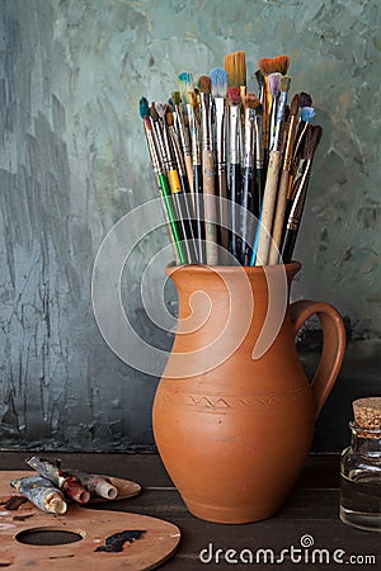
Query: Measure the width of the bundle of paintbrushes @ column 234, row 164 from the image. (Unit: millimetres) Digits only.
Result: 183
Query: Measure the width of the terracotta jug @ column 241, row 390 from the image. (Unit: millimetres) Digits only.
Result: 142
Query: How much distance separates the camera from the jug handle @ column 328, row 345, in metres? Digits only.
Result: 1.239
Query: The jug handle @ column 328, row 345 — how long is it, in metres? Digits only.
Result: 0.105
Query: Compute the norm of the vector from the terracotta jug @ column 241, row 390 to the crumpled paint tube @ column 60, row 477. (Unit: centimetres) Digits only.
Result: 19.1
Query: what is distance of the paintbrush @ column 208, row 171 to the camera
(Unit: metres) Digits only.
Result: 1.164
